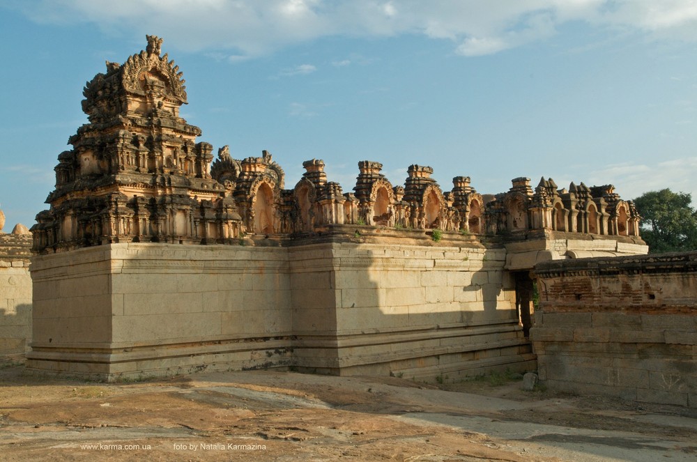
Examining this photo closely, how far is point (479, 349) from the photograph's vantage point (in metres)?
20.7

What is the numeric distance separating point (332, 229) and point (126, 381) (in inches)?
236

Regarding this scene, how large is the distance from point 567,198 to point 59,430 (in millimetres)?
17210

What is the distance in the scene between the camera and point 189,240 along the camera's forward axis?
16.5 metres

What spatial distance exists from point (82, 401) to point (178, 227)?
508 cm

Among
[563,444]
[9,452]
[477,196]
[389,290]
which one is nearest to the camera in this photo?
[9,452]

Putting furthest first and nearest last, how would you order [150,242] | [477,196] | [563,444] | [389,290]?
[477,196] → [389,290] → [150,242] → [563,444]

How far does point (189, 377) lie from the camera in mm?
15117

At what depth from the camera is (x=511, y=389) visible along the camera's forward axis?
60.0ft

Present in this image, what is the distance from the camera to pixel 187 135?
58.9 ft

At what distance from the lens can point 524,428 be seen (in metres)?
11.9

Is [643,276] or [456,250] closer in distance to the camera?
[643,276]

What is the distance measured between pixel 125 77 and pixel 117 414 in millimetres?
9168

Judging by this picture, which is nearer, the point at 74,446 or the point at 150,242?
the point at 74,446

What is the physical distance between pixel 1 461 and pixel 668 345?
12.8 meters

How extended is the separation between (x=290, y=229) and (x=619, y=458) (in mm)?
10648

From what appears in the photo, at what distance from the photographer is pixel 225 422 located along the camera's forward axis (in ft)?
35.4

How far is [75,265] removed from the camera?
1602cm

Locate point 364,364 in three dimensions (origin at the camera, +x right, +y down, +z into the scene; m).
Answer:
(0.37, 3.15, 17.48)

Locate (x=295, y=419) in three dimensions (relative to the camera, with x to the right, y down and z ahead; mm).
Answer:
(-807, 2857, 11195)

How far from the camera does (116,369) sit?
48.3ft

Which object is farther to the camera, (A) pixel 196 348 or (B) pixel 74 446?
(A) pixel 196 348

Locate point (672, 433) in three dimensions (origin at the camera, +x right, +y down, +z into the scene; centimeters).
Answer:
(554, 345, 1264)
